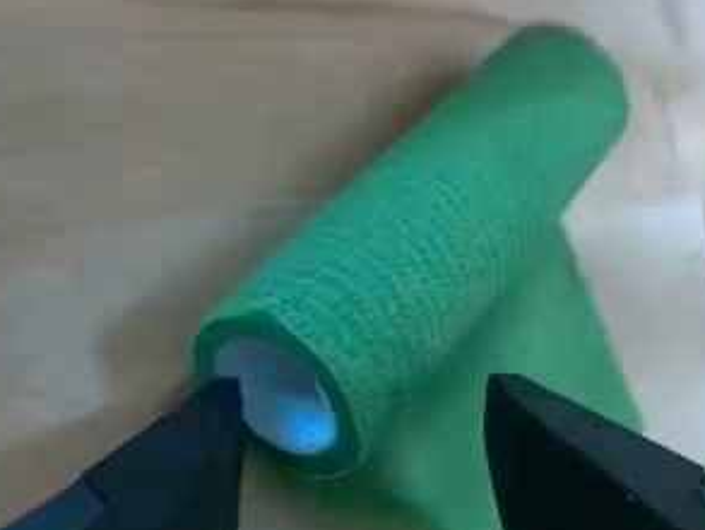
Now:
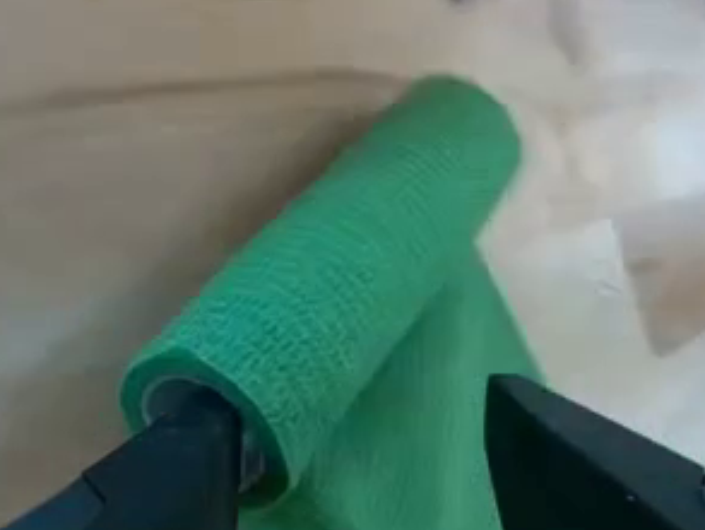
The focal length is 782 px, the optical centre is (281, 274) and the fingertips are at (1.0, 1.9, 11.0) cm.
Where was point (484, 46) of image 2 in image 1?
[598, 5]
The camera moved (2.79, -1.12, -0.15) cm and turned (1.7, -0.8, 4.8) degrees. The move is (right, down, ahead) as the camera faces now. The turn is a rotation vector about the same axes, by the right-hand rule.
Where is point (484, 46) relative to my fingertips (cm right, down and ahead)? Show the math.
Match in image 1: (598, 5)
Lens distortion: small
Corrected for the turn = (598, 5) rotated by (-1.7, 0.8, -4.8) degrees = (585, 3)
Shift in x = 585 - 484 = 101 px
Pixels from centre = 585 - 281 = 304 px
Depth = (focal length · move right - pixels from centre · move ahead) / shift = (782 · 2.79 - 304 · (-0.15)) / 101 = (2181.78 - (-45.6)) / 101 = 2227.38 / 101 = 22.1 cm
Right of the camera = (x - centre x) · depth / focal length = (484 - 281) · 22.1 / 782 = 5.7 cm
Down from the camera = (y - centre y) · depth / focal length = (46 - 274) · 22.1 / 782 = -6.4 cm
From the fingertips = (right, down, depth) - fingertips = (5.7, -6.4, 22.1) - (1.0, 1.9, 11.0) = (4.7, -8.3, 11.1) cm
Between the fingers? no
